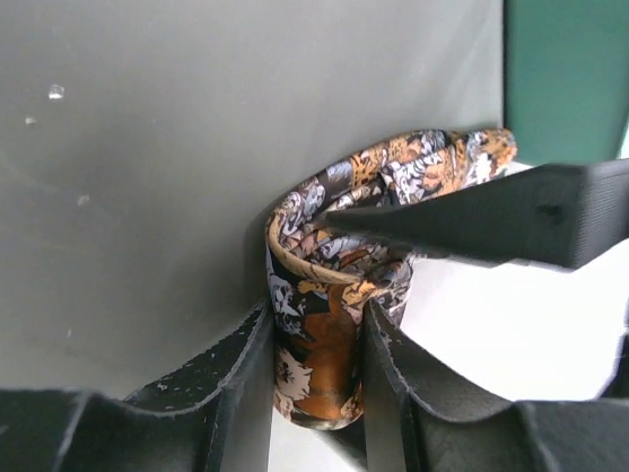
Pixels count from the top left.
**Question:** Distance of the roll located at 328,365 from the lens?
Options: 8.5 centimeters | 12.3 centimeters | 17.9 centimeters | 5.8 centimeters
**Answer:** 12.3 centimeters

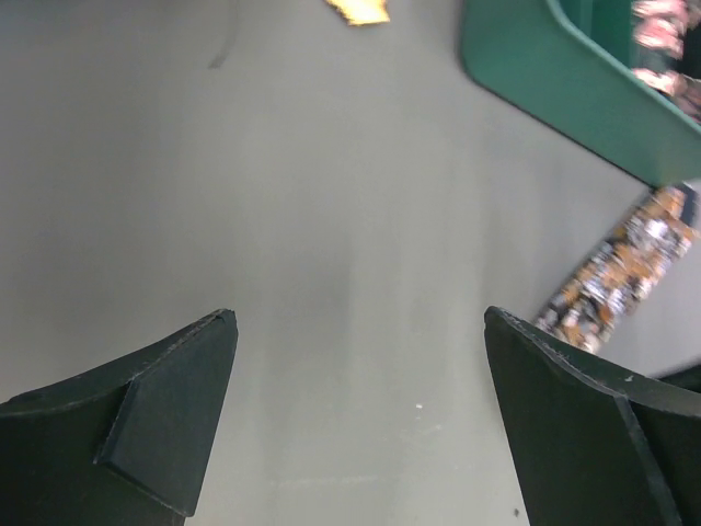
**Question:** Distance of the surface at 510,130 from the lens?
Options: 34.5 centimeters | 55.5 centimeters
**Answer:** 34.5 centimeters

